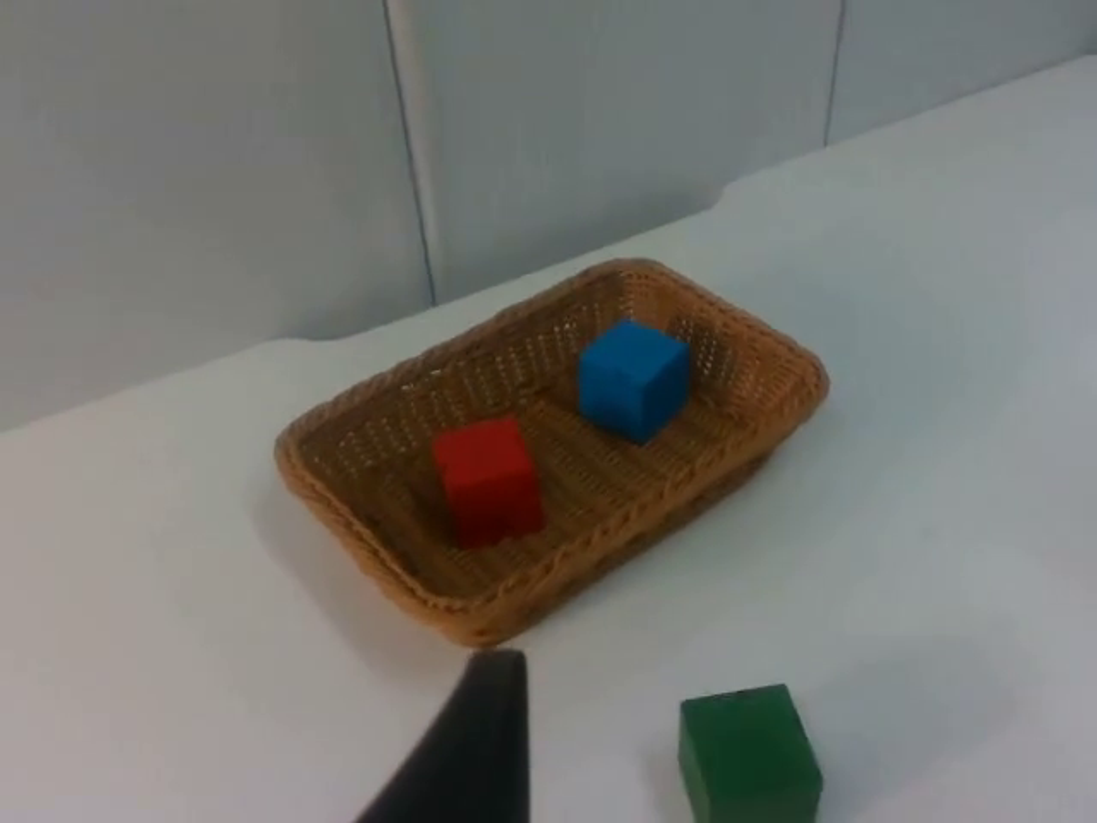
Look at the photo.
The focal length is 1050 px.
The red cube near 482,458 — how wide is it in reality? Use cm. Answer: 5.0 cm
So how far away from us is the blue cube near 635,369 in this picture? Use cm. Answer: 63.5 cm
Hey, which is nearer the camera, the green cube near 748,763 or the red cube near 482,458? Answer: the green cube
